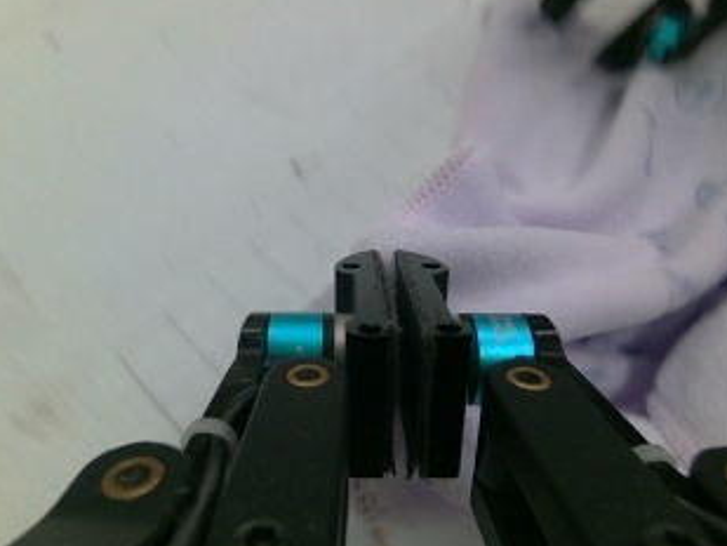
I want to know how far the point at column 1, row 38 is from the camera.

about 24.6 centimeters

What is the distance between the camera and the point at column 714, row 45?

about 21.0 centimeters

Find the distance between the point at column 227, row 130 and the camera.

about 21.8 centimeters

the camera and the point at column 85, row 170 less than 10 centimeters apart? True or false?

false

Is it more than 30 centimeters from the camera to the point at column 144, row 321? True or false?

false

